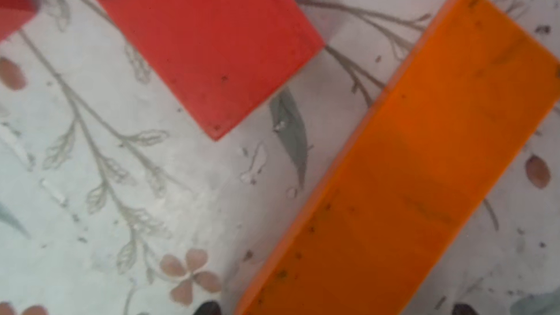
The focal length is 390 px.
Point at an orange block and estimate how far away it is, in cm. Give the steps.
Pixel: (462, 106)
Opposite edges: (338, 156), (451, 240)
Size in the image = sqrt((451 - 338)^2 + (240 - 156)^2) = 141 px
Actual size: about 3.0 cm
Distance = focal length * actual size / size in the image = 390 * 3.0 / 141 = 8.3 cm
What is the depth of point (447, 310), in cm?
10.2
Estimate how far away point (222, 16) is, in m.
0.08
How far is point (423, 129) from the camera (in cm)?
8.1
